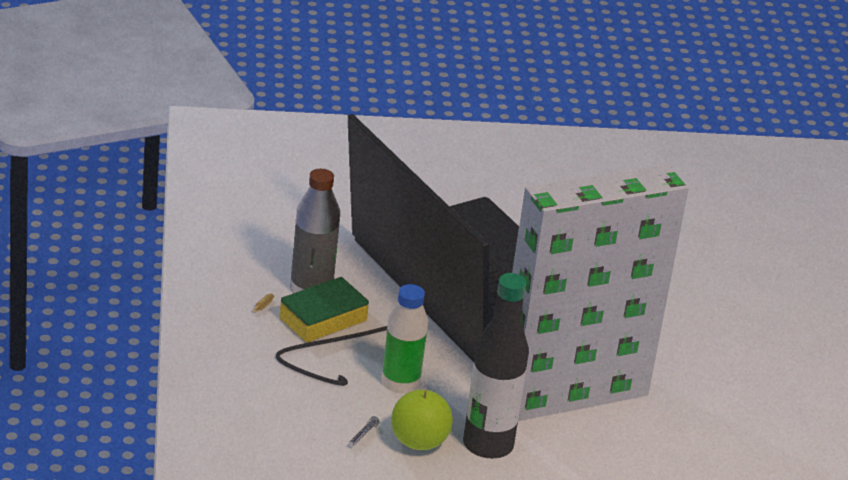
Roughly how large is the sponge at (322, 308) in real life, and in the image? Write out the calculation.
Physical size ≈ 10.0 cm
Edges: (286, 322), (362, 295)
Size in pixels = √((362 - 286)² + (322 - 295)²) = 81 px
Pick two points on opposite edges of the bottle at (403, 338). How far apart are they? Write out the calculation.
Physical size ≈ 4.7 cm
Edges: (386, 336), (425, 341)
Size in pixels = √((425 - 386)² + (341 - 336)²) = 39 px
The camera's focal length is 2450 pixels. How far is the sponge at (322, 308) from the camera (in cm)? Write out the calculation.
Distance from the camera = focal length × physical size / size in pixels = 2450 × 10.0 / 81 = 302.5 cm
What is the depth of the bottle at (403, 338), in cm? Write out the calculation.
Distance from the camera = focal length × physical size / size in pixels = 2450 × 4.7 / 39 = 295.3 cm
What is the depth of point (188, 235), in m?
3.117
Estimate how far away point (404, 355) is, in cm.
286.4
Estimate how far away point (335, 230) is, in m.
2.984
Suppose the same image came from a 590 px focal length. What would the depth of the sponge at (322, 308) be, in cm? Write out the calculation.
Distance from the camera = focal length × physical size / size in pixels = 590 × 10.0 / 81 = 72.8 cm
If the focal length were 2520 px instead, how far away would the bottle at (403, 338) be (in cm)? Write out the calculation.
Distance from the camera = focal length × physical size / size in pixels = 2520 × 4.7 / 39 = 303.7 cm
